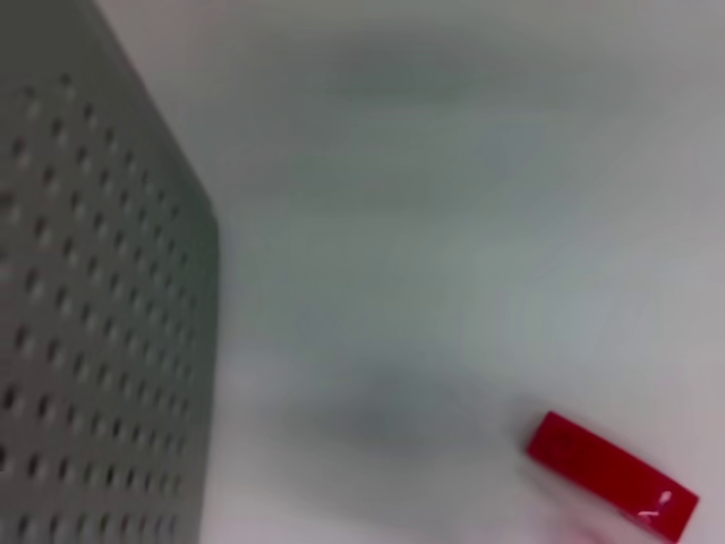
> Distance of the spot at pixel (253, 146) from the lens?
26.3 centimeters
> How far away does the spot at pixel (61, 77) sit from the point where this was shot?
12.9 centimeters
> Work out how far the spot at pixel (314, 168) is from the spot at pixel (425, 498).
12.3 centimeters
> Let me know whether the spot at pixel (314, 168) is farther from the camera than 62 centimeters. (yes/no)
no
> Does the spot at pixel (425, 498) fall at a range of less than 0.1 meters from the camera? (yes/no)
no
